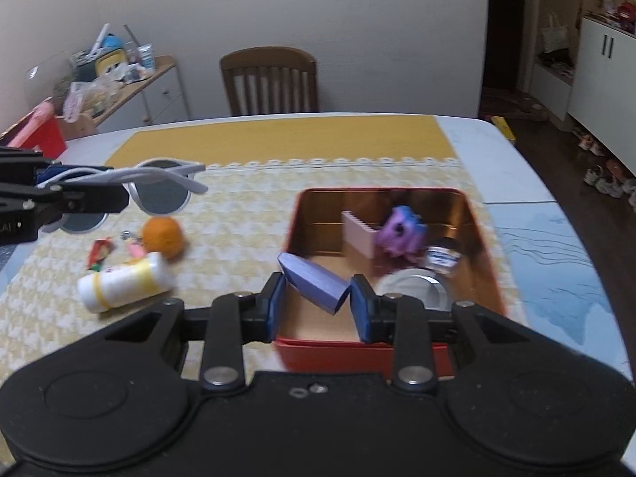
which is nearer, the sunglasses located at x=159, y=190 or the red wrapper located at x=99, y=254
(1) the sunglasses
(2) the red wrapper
(1)

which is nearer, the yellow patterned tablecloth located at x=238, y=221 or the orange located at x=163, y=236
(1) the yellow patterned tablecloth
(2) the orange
(2)

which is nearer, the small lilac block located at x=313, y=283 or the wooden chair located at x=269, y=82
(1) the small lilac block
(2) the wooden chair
(1)

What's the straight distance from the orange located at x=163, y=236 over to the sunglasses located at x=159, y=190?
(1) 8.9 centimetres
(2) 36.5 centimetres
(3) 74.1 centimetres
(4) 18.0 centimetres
(4)

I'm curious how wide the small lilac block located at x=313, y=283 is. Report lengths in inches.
0.6 inches

